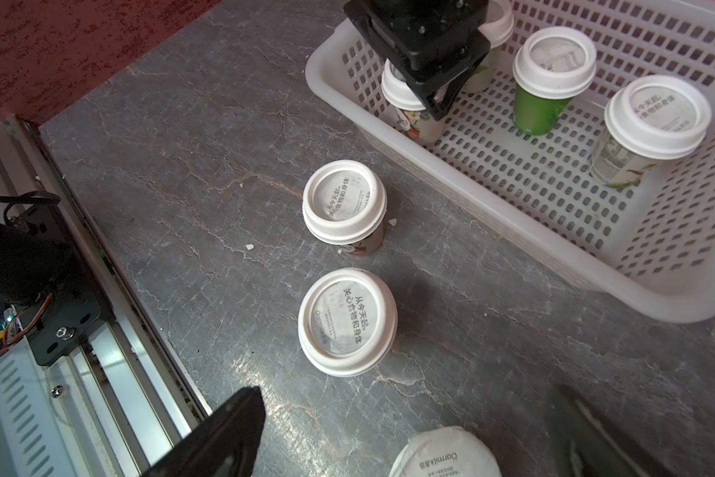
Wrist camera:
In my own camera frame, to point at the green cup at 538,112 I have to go up.
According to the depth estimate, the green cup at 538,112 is thirty-one centimetres from the camera.
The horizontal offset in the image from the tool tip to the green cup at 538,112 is fourteen centimetres right.
